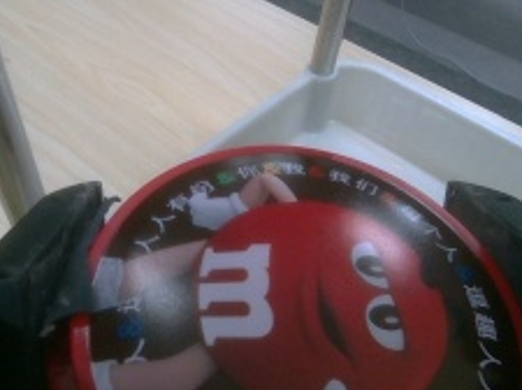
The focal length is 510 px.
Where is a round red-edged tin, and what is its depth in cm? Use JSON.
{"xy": [312, 309], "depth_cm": 7.4}
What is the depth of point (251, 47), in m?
0.382
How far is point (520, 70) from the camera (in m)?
1.369
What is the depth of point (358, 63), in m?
0.254
